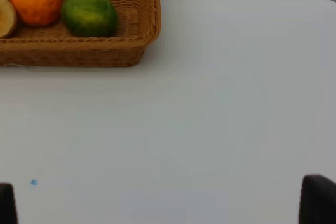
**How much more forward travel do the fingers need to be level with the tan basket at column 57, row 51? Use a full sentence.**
The fingertips would come level with the tan basket at column 57, row 51 after a forward move of 0.391 m.

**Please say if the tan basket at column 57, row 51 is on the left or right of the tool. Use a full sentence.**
To bring the tool in line with the tan basket at column 57, row 51, nudge it left.

